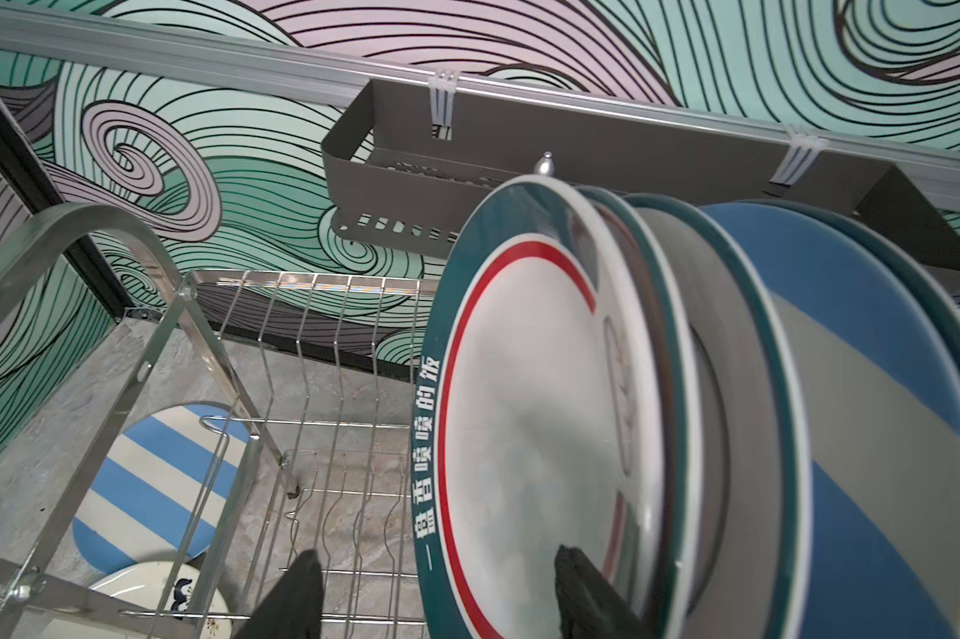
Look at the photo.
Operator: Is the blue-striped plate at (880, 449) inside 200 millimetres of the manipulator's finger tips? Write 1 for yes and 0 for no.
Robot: 1
